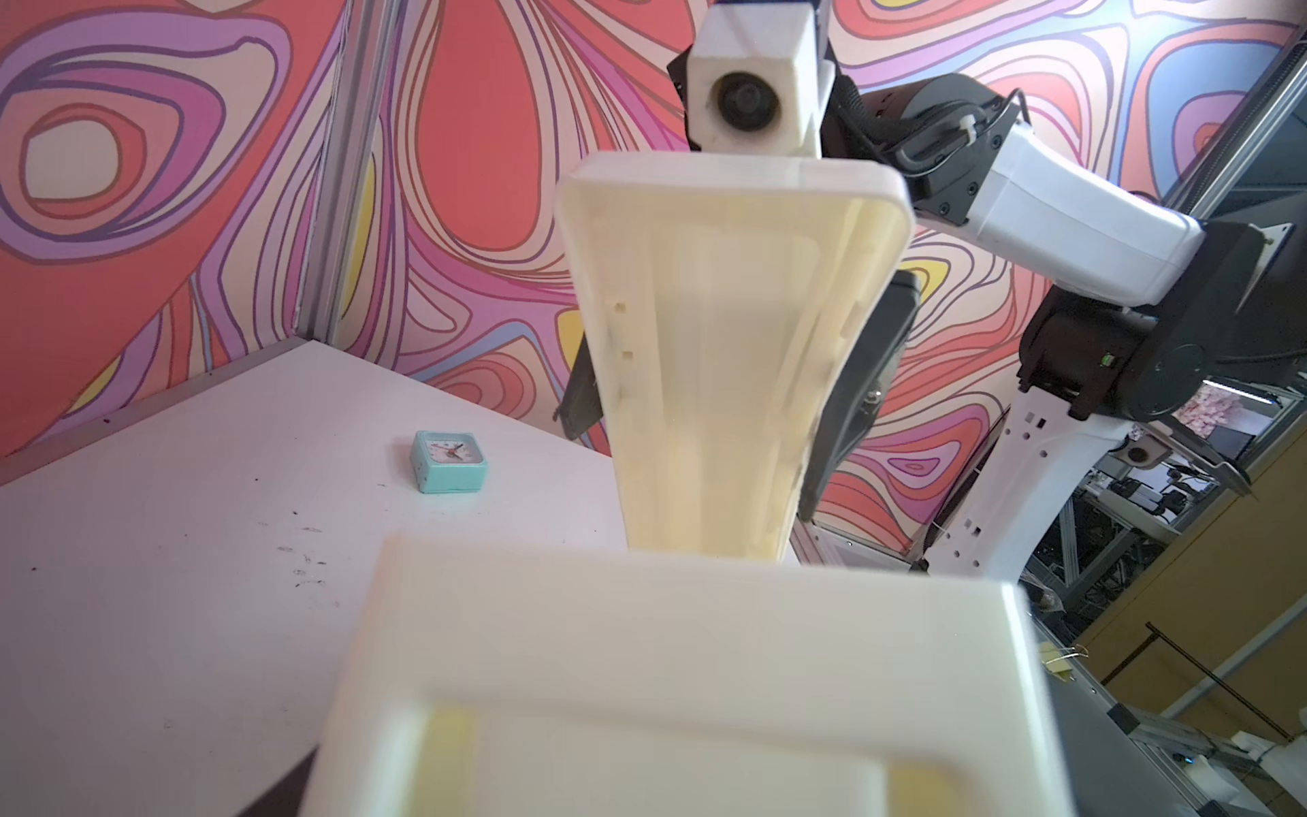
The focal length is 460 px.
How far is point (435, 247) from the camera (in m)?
0.60
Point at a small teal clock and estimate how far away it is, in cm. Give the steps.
Location: (446, 455)
Endpoints: (448, 432), (448, 492)
Span in pixels = 492 − 432 = 60 px
Physical span ≈ 6.3 cm
Depth = focal length × physical span / span in pixels = 460 × 6.3 / 60 = 48.3 cm
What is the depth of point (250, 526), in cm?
33.9
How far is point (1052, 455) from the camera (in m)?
0.39
